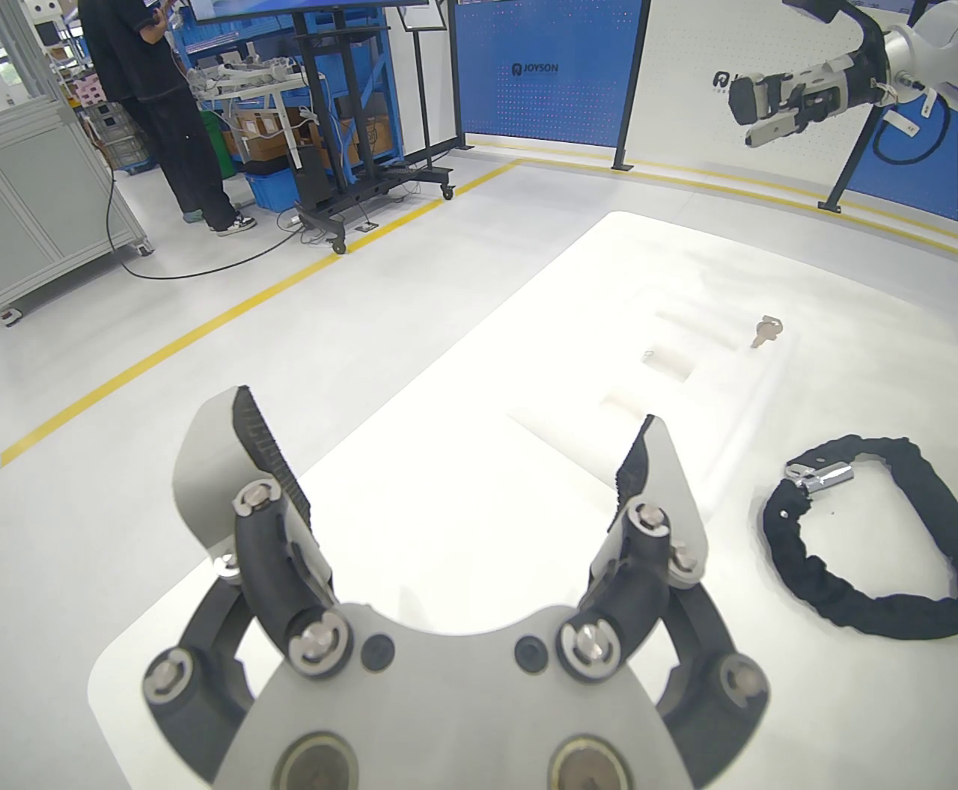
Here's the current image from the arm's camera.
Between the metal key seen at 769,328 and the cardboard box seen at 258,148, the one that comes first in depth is the metal key.
